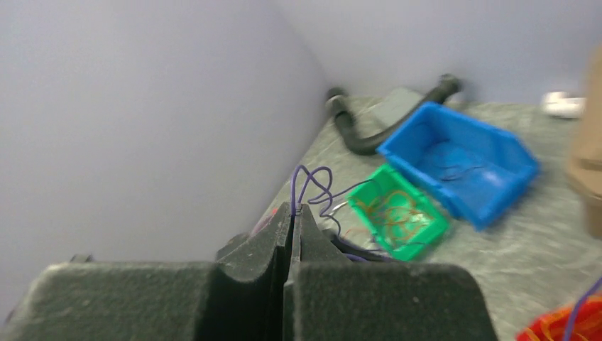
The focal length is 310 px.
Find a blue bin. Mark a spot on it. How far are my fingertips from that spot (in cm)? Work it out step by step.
Where the fingertips would meet: pixel (294, 207), depth ≈ 14.9 cm
Blue bin: pixel (463, 159), depth ≈ 65.8 cm
Ahead = object depth - fingertip depth = 65.8 - 14.9 = 50.9 cm
Right of the fingertips ≈ 34.2 cm
Down from the fingertips ≈ -3.9 cm
Straight-line distance = √(ahead² + right² + down²) = √(50.9² + 34.2² + (-3.9)²) = 61.4 cm
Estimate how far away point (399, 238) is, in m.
0.638
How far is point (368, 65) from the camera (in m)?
0.863
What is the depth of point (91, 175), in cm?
66.9
